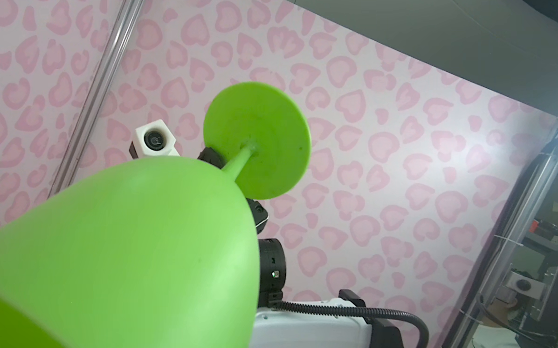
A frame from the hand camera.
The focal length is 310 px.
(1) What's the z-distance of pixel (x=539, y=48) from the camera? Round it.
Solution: 258 centimeters
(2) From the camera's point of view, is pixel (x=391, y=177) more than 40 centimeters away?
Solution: yes
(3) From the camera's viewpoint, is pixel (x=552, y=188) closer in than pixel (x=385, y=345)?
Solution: no
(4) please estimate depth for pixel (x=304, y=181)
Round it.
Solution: 82 centimeters
